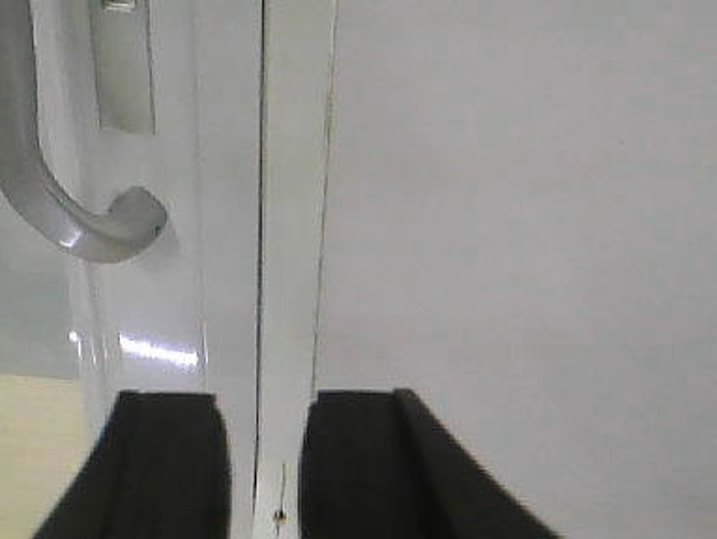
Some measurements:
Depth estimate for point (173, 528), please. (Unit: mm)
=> Looks like 84 millimetres.
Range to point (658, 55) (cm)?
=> I'd estimate 42.2 centimetres.
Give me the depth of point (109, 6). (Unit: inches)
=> Maybe 15.5 inches.
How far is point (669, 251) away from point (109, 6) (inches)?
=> Around 11.7 inches.
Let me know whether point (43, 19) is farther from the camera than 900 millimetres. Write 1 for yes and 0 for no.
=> 0
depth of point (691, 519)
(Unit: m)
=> It's roughly 0.607 metres from the lens.
